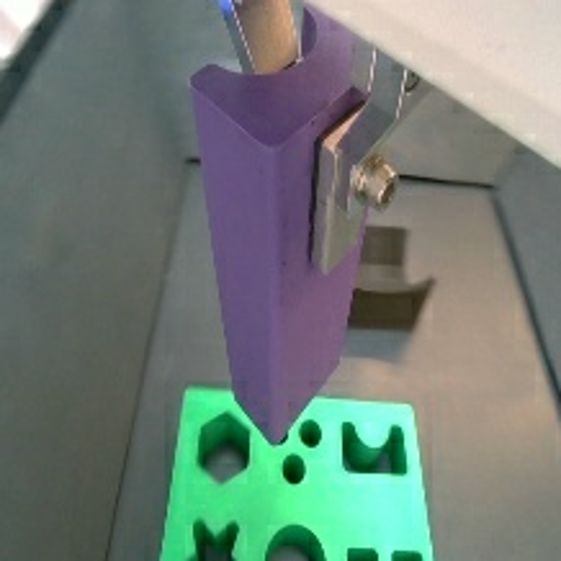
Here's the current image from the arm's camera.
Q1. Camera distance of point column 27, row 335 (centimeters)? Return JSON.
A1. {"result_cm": 35.7}

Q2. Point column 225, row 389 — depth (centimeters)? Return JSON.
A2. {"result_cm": 45.5}

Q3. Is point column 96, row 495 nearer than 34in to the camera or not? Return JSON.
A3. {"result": true}

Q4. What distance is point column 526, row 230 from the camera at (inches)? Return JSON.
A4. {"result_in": 23.2}

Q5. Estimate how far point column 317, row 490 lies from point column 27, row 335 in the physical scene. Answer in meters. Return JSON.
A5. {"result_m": 0.281}

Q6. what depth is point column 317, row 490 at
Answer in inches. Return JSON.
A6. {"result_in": 14.0}

